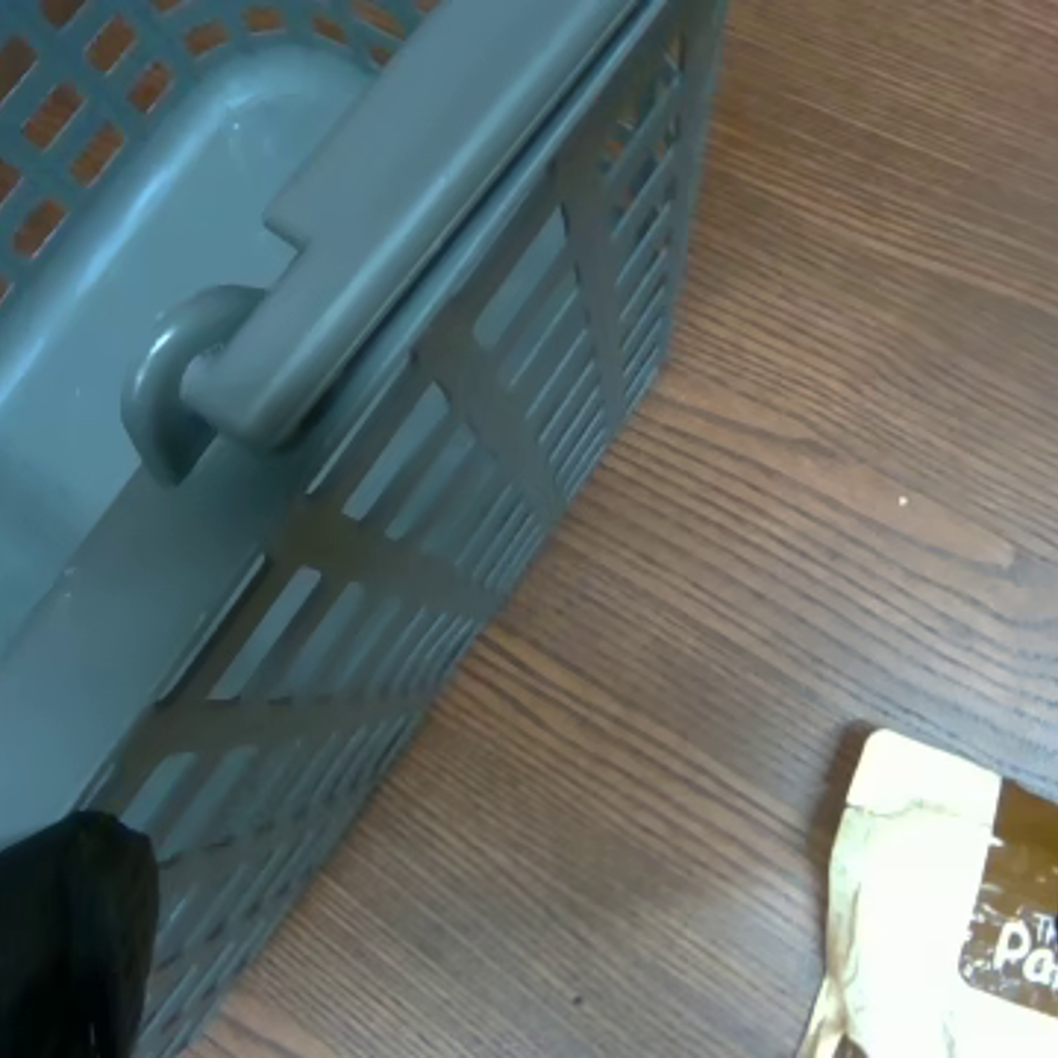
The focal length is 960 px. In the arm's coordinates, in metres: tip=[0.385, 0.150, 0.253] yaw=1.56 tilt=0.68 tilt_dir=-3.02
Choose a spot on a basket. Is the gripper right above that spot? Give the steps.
Basket: at (4, 383)
Spot straight below the gripper: (671, 779)
Gap right in the picture ≈ -0.264 m
Gap up in the picture ≈ 0.150 m
Picture right, in the arm's axes = (cos(yaw), sin(yaw)) = (cos(1.56), sin(1.56)) = (0.011, 1.000)
Picture up, in the arm's axes = (-sin(yaw), cos(yaw)) = (-1.000, 0.011)
Move = gap right × picture right + gap up × picture up = -0.264 × (0.011, 1.000) + 0.150 × (-1.000, 0.011) = (-0.153, -0.262) m
New position = tip + move = (0.385, 0.150) + (-0.153, -0.262) = (0.232, -0.112) m
Length of the move = √((-0.153)² + (-0.262)²) = 0.303 m
Lined up (within 0.02 m)? 0.303 ≥ 0.02, so no
